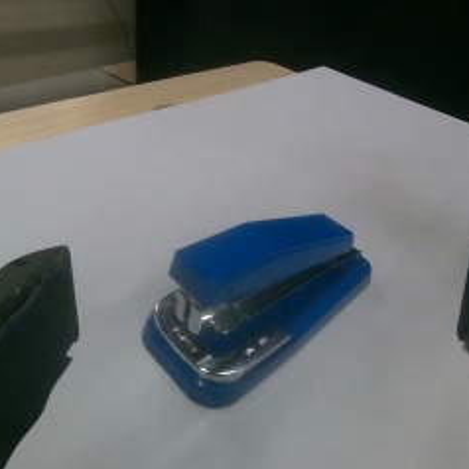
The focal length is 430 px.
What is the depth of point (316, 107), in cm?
46.1
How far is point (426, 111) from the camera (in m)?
0.502
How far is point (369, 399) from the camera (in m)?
0.194
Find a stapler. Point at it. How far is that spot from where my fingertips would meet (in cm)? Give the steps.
Where the fingertips would meet: pixel (259, 265), depth ≈ 11.4 cm
Stapler: pixel (270, 274), depth ≈ 18.3 cm
Forward = object depth − fingertip depth = 18.3 − 11.4 = 6.9 cm
Right of the fingertips ≈ 1.1 cm
Down from the fingertips ≈ 0.9 cm
Total distance = √(forward² + right² + down²) = √(6.9² + 1.1² + 0.9²) = 7.0 cm
